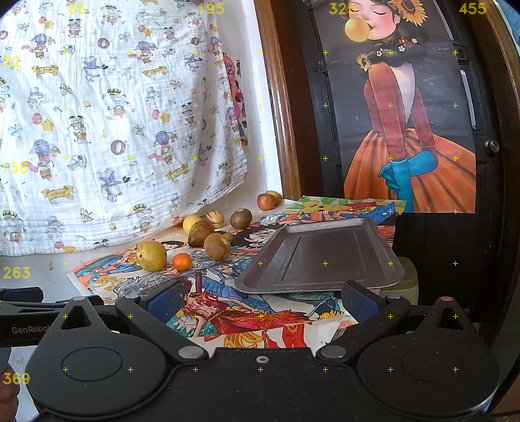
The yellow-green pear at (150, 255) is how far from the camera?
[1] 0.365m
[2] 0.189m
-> [1]
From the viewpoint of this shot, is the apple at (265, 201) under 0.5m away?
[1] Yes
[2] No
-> [2]
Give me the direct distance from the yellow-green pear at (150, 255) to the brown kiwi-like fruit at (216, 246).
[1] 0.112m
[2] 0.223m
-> [1]
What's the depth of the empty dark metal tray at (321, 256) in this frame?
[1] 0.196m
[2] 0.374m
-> [2]
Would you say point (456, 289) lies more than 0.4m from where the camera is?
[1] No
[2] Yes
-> [2]
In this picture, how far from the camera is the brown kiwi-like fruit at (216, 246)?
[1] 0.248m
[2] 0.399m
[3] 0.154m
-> [2]
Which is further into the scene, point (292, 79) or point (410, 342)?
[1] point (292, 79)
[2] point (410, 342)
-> [1]
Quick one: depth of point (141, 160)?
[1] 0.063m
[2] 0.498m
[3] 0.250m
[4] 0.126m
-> [2]
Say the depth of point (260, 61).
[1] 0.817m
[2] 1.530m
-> [1]
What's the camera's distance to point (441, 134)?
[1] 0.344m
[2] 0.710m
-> [2]
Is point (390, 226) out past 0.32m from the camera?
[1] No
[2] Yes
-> [2]
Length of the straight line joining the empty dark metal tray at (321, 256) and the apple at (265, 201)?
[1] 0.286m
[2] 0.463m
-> [2]
